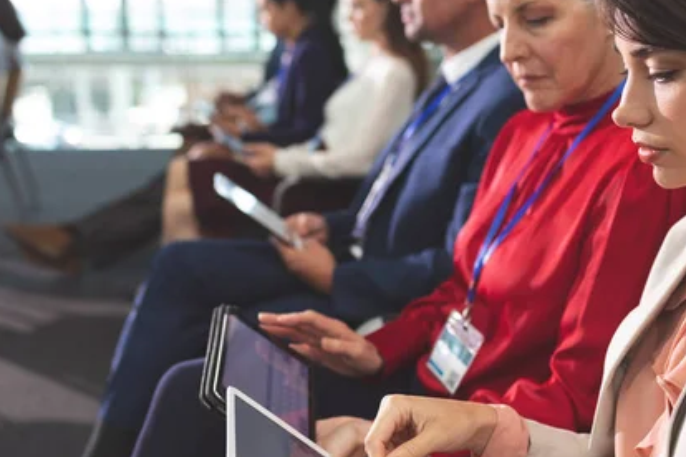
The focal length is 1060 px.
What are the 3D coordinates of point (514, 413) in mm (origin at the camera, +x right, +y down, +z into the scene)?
(198, 213, 1210)

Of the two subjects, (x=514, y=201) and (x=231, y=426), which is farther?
(x=514, y=201)

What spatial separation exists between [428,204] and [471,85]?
0.84 feet

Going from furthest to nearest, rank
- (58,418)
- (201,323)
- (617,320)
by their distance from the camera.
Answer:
(58,418), (201,323), (617,320)

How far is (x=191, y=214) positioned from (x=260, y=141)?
56 cm

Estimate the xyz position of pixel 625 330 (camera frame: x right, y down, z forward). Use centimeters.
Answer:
(30, 11, 110)

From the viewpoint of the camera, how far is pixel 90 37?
7569mm

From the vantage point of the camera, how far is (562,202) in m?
1.43

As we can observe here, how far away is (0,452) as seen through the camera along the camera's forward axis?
2803 mm

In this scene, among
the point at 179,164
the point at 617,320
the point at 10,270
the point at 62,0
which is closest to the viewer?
the point at 617,320

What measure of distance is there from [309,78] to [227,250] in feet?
5.89

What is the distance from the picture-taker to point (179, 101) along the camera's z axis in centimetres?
764

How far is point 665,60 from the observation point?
906 mm

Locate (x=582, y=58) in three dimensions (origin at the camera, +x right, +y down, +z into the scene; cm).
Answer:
(33, -24, 147)

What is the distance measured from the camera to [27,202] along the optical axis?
6.01 metres

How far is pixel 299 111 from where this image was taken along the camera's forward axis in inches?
159

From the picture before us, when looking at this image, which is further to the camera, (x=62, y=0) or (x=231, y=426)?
(x=62, y=0)

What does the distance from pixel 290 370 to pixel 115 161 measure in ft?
19.2

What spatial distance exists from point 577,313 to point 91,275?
11.6ft

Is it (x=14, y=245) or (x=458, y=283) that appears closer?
(x=458, y=283)

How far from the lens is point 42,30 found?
7615 mm

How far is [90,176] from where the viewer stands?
6.73 m

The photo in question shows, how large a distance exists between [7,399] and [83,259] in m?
1.08
